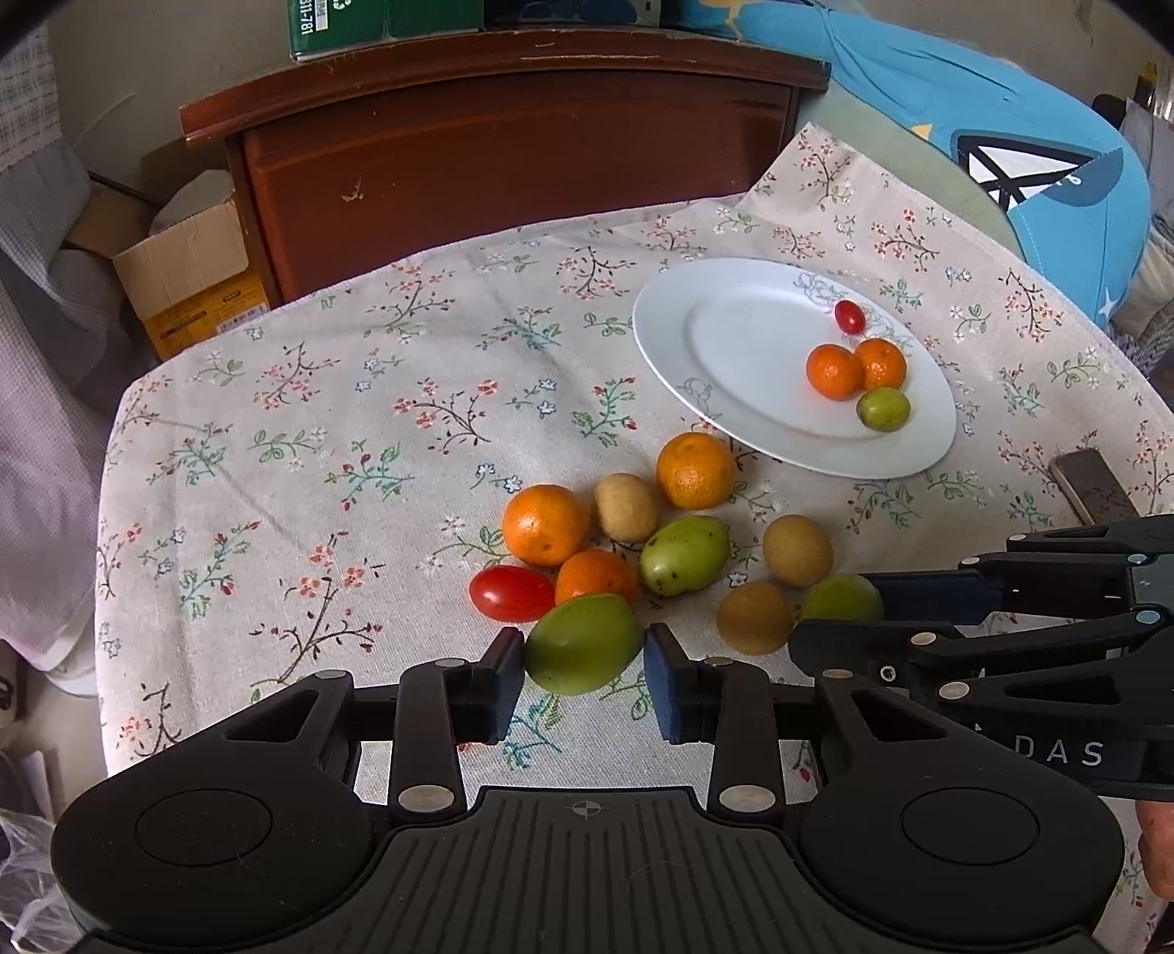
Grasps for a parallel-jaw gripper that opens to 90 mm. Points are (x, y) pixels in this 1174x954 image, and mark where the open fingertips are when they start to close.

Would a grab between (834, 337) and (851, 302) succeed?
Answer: Yes

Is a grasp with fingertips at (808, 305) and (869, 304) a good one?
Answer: No

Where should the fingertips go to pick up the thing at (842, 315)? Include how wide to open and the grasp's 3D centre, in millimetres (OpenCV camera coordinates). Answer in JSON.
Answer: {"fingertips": [[827, 331], [867, 311]], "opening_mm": 57, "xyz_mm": [175, -125, 325]}

